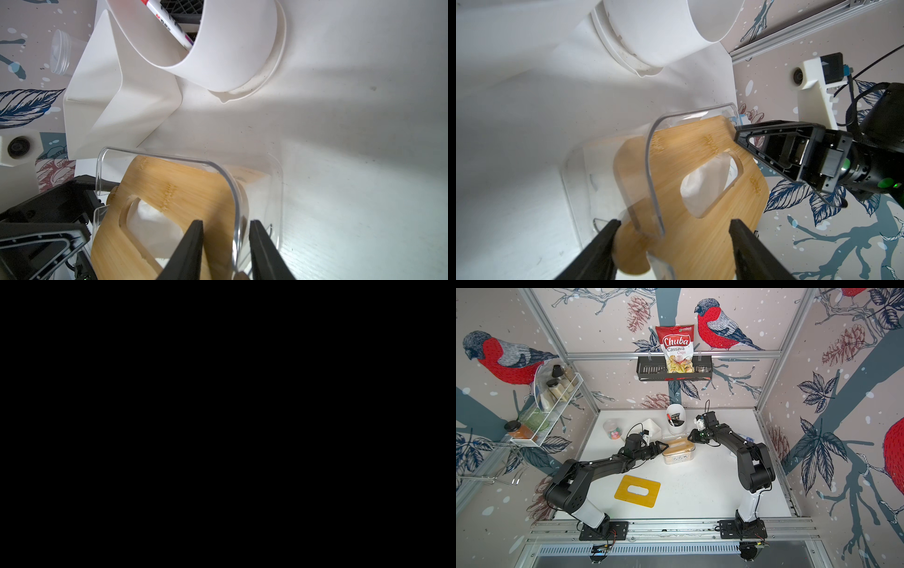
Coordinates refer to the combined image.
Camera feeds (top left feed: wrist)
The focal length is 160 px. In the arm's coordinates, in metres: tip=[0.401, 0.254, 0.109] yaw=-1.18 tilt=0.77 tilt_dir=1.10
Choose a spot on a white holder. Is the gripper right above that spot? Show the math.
White holder: at (230, 48)
Where the gripper would land: (225, 227)
Gap right in the image ≈ -0.002 m
Gap up in the image ≈ 0.112 m
Image right, in the arm's axes = (cos(yaw), sin(yaw)) = (cos(-1.18), sin(-1.18)) = (0.381, -0.925)
Image up, in the arm's axes = (-sin(yaw), cos(yaw)) = (0.925, 0.381)
Move = gap right × image right + gap up × image up = -0.002 × (0.381, -0.925) + 0.112 × (0.925, 0.381) = (0.103, 0.045) m
Goal = tip + move = (0.401, 0.254) + (0.103, 0.045) = (0.504, 0.299) m
Length of the move = √(0.103² + 0.045²) = 0.112 m
Lined up (within 0.02 m)? 0.112 ≥ 0.02, so no
